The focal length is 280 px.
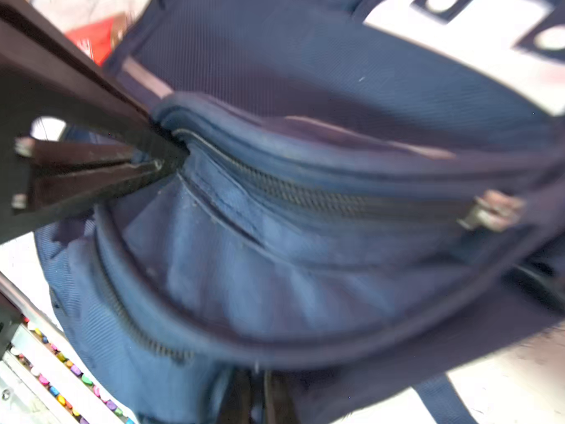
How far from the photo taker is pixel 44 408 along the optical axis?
0.821 ft

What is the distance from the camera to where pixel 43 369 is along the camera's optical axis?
0.256m

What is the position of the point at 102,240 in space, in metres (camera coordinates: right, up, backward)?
(-0.080, -0.012, -0.116)

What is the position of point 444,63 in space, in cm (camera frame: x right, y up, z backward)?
(7.1, 6.3, -13.5)

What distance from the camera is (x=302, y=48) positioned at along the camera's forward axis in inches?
6.14

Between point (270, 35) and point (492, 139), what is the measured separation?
4.80 inches

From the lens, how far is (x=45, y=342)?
0.263 m

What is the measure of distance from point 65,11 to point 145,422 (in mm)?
410

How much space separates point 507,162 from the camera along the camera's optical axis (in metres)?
0.102

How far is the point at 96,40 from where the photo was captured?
0.284 metres

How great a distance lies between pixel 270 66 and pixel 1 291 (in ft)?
1.159

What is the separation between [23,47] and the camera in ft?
0.230

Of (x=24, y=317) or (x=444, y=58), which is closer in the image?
(x=444, y=58)

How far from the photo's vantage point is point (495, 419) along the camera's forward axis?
0.208 m

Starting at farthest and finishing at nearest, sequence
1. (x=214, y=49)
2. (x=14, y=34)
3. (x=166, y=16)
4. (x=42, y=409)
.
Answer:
1. (x=42, y=409)
2. (x=166, y=16)
3. (x=214, y=49)
4. (x=14, y=34)

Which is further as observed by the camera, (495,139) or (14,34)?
(495,139)

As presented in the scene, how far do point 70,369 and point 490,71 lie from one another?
1.245 feet

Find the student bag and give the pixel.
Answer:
(294, 273)
